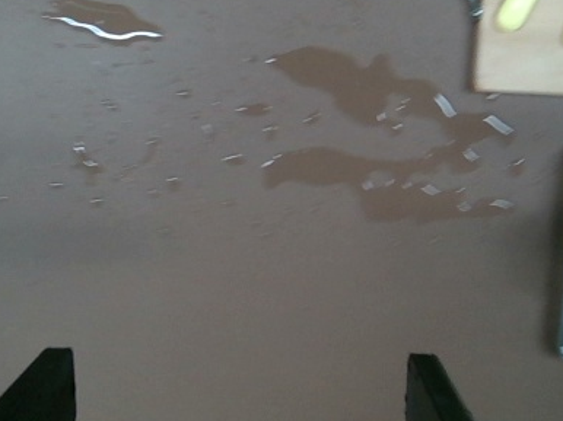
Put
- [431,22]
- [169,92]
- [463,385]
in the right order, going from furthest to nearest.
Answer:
[463,385] → [169,92] → [431,22]

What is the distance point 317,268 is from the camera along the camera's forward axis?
53.6 centimetres

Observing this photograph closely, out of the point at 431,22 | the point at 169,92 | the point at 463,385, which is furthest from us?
the point at 463,385

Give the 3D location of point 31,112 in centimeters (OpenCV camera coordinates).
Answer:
(-23.6, -9.2, 52.5)

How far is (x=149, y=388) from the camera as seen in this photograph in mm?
579

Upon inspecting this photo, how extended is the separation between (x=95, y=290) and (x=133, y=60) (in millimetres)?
227

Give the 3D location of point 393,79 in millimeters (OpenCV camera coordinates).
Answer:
(98, -116, 491)

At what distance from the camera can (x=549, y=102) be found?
48.5 centimetres

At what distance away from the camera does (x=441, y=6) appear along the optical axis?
1.554 ft

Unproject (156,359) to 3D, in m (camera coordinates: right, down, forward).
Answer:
(-0.124, 0.147, 0.571)

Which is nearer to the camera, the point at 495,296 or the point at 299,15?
the point at 299,15

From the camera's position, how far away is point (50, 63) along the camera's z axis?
0.513m

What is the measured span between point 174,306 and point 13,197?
0.189 meters

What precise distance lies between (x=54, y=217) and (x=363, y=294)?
0.306 m

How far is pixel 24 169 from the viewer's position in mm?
539

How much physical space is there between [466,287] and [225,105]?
0.910ft

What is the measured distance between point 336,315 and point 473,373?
0.141 m

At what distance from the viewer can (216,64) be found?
1.643ft

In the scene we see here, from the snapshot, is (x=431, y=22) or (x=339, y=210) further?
(x=339, y=210)

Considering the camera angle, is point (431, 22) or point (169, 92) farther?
point (169, 92)

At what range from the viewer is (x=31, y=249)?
0.557 m

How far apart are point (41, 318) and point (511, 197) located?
46.7cm

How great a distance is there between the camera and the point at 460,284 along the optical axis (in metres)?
0.528
